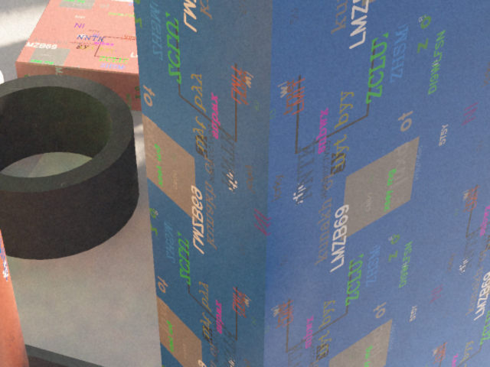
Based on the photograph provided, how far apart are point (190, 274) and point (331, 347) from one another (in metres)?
0.048

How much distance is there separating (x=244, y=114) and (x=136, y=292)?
1.003 feet

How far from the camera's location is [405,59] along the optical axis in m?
0.255

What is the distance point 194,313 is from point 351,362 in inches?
2.03

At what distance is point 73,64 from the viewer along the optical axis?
63.2 centimetres

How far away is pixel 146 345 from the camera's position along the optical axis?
509 millimetres

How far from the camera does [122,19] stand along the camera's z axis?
0.668 meters

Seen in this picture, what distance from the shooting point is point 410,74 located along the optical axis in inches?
10.26

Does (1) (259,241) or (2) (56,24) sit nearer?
(1) (259,241)

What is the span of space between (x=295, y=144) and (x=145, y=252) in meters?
0.319

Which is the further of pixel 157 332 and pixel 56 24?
pixel 56 24

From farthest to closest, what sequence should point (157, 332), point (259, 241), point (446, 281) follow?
point (157, 332) > point (446, 281) > point (259, 241)

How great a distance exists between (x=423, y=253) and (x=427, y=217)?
0.015 metres

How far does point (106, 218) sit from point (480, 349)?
0.231 meters

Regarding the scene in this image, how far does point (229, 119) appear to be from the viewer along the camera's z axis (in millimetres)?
249

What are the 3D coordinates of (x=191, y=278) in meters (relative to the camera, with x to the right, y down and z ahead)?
(-0.016, 0.028, 0.308)

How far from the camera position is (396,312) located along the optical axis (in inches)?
12.92

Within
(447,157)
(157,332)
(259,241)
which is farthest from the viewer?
(157,332)

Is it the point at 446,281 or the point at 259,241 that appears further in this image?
the point at 446,281

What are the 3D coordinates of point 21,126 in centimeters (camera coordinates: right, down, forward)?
(-12.7, -3.2, 59.6)

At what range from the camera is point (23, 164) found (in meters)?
0.608

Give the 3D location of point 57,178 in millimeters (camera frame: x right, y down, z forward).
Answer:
(-93, -2, 526)

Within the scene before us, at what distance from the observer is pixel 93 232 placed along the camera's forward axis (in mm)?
551
